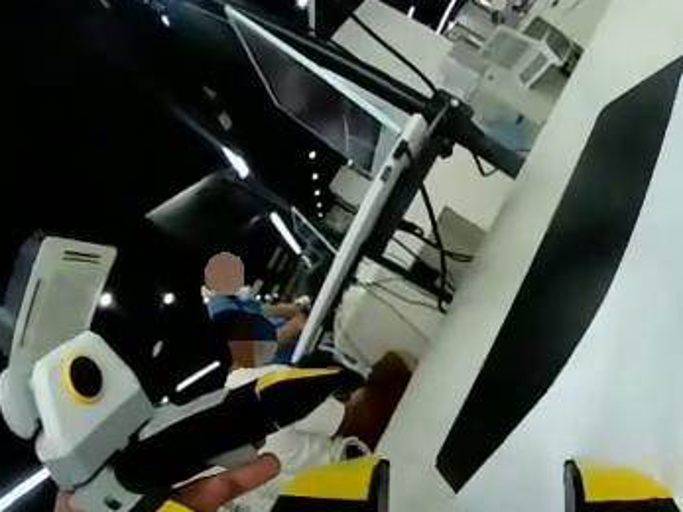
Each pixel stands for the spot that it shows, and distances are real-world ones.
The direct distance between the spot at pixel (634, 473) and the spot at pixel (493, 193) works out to 77.4 inches.
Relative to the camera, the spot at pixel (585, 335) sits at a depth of 6.4 inches.
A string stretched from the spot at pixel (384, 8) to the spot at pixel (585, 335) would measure 204.2 inches.
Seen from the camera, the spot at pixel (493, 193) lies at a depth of 74.6 inches.
